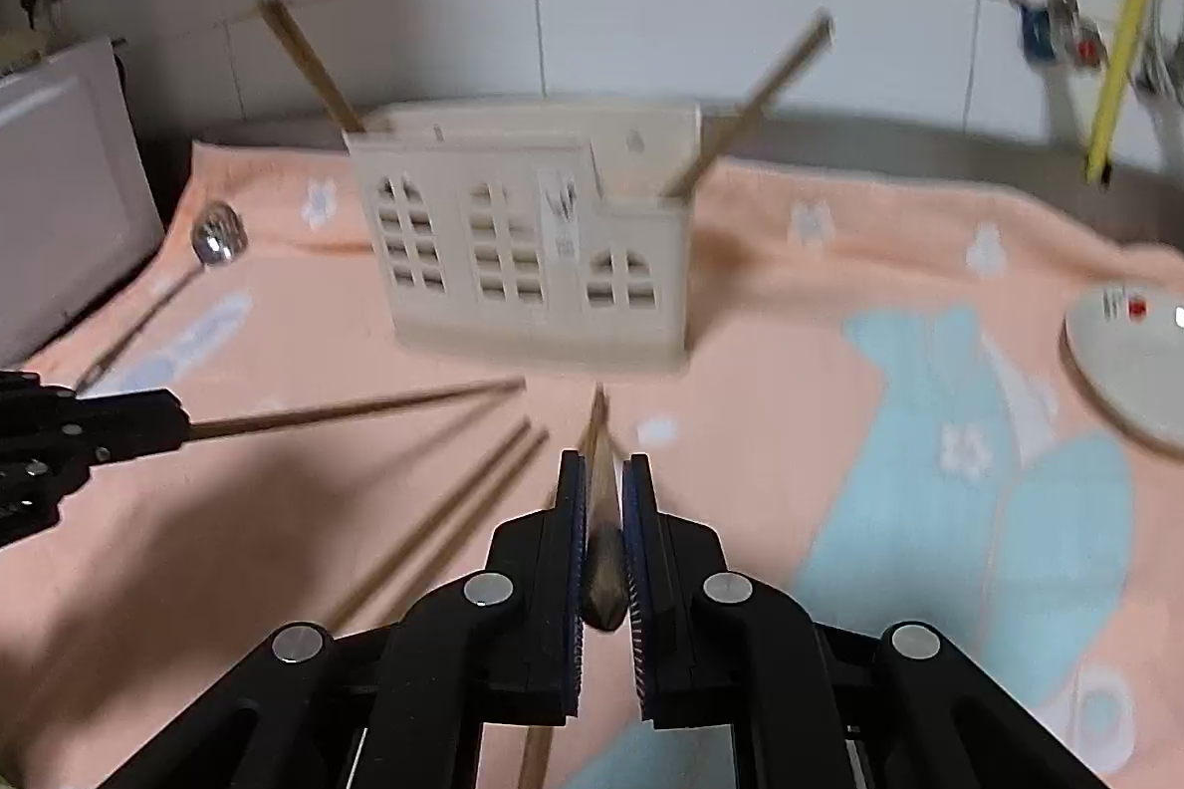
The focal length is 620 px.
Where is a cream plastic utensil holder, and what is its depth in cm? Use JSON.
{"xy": [523, 227], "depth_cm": 31.2}
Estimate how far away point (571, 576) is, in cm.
8.3
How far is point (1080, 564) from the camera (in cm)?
20.9
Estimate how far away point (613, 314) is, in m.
0.335
